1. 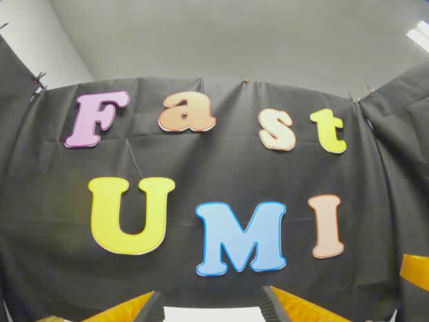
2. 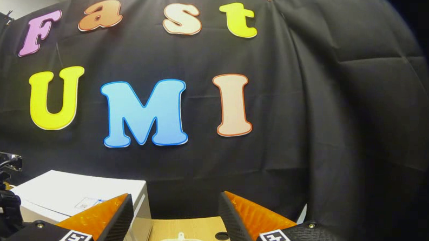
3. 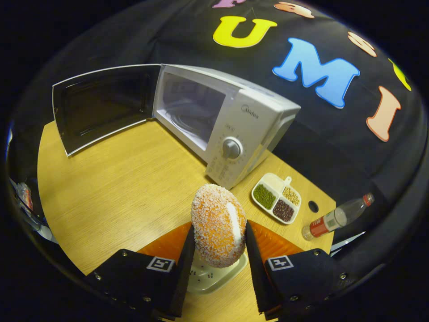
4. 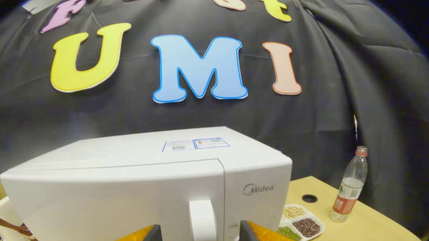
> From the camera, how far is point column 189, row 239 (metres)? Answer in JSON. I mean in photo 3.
{"result_m": 0.101}
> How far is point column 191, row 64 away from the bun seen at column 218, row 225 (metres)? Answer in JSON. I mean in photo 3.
{"result_m": 0.834}
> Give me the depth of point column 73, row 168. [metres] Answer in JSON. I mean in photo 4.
{"result_m": 0.139}
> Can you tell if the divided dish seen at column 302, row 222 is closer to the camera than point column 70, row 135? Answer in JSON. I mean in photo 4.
{"result": true}
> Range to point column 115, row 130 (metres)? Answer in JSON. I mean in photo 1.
{"result_m": 0.873}
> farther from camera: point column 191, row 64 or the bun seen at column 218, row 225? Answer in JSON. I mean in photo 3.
{"result": "point column 191, row 64"}
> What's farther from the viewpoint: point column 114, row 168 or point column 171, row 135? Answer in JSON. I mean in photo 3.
{"result": "point column 171, row 135"}
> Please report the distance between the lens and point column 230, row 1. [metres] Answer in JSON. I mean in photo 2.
{"result_m": 0.727}
